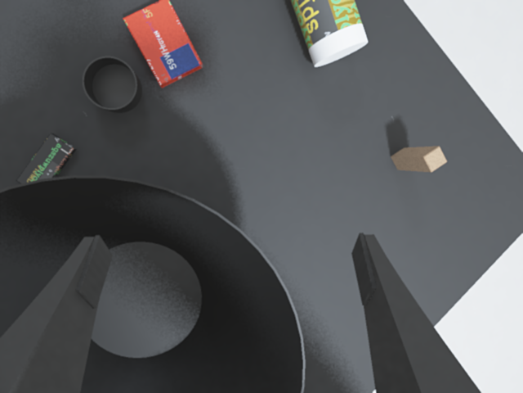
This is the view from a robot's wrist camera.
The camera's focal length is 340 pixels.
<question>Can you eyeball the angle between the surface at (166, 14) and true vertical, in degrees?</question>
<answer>90°</answer>
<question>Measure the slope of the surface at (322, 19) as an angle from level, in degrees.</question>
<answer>36°</answer>
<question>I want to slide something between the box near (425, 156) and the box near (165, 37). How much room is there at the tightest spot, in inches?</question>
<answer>8.1 inches</answer>
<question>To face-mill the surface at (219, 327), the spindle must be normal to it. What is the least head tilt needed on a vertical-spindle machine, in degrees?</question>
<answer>59°</answer>
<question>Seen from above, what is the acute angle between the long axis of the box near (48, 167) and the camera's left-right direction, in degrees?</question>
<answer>53°</answer>
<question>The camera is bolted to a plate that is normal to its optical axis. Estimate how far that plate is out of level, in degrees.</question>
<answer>11°</answer>
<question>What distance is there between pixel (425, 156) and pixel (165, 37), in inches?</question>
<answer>9.8 inches</answer>
